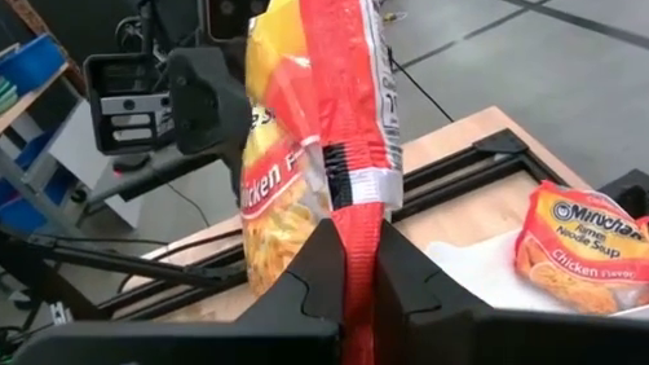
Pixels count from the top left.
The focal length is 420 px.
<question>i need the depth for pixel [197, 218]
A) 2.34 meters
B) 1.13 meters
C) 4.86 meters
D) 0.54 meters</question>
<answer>A)</answer>
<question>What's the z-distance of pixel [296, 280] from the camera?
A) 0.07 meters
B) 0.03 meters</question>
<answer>A)</answer>
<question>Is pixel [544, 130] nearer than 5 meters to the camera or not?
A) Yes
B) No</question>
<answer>A)</answer>
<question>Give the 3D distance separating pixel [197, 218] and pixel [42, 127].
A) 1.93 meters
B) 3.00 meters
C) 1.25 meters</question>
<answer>C)</answer>
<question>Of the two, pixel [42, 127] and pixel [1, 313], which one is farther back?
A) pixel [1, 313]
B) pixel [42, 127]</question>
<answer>B)</answer>
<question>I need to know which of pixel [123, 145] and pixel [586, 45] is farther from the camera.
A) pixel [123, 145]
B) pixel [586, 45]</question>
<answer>B)</answer>
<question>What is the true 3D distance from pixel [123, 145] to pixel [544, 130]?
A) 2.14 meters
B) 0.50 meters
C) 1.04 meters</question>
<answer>A)</answer>
